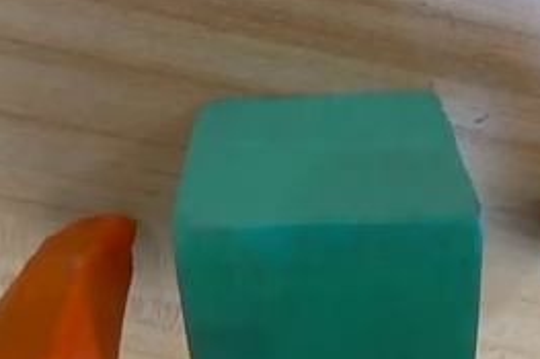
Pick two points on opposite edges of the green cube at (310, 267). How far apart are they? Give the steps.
True size ≈ 3.9 cm
Opposite edges: (178, 274), (480, 260)
Size in pixels = sqrt((480 - 178)^2 + (274 - 260)^2) = 302 px
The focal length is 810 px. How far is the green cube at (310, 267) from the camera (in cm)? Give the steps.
Depth = focal length * true size / size in pixels = 810 * 3.9 / 302 = 10.5 cm
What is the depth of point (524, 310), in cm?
16.0
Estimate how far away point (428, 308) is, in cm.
10.8
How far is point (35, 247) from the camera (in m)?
0.153
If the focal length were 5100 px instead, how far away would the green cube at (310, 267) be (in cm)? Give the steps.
Depth = focal length * true size / size in pixels = 5100 * 3.9 / 302 = 65.9 cm
